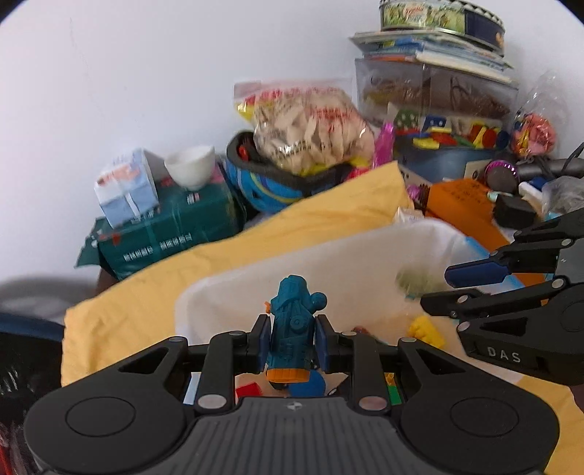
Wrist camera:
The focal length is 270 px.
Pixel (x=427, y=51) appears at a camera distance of 28.2 cm.
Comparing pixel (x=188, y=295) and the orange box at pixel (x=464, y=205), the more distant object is the orange box at pixel (x=464, y=205).
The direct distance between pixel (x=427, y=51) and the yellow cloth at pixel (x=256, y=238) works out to 40.6 cm.
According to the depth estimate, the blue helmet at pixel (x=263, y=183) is 44.2 cm from the camera.
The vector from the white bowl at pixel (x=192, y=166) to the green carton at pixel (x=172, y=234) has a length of 12.1 cm.
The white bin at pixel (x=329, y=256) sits 23.8 cm from the camera.
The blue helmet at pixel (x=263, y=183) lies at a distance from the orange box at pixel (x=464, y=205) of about 33.4 cm.
